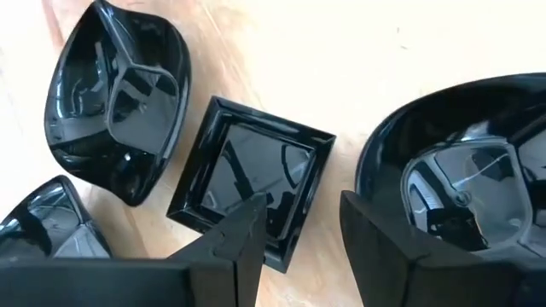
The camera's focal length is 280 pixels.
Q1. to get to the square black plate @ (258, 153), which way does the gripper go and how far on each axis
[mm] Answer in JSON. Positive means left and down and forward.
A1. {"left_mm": 18, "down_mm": -8, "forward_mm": 33}

